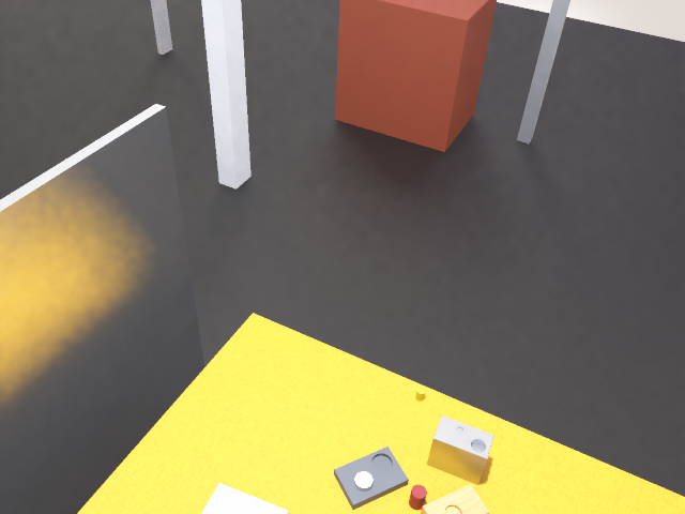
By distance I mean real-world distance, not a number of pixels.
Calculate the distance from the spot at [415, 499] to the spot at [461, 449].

~0.10 m

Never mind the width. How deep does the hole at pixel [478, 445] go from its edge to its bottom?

~0.01 m

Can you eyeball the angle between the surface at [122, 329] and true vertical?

~0°

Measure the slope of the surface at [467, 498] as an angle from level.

~0°

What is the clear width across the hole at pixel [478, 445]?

~0.02 m

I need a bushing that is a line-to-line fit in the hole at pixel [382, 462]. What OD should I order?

~0.03 m

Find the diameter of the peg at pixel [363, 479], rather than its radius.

~0.03 m

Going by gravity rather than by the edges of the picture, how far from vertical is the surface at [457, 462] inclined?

~0°

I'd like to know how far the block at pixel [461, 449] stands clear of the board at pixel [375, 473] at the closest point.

~0.05 m

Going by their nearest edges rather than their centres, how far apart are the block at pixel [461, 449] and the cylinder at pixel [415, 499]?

~0.06 m

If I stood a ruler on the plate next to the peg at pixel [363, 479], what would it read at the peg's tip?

~0.01 m

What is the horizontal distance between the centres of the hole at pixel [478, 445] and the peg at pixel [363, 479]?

~0.17 m

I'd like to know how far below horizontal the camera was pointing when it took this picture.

~41°

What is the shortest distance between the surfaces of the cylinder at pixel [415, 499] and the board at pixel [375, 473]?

~0.02 m

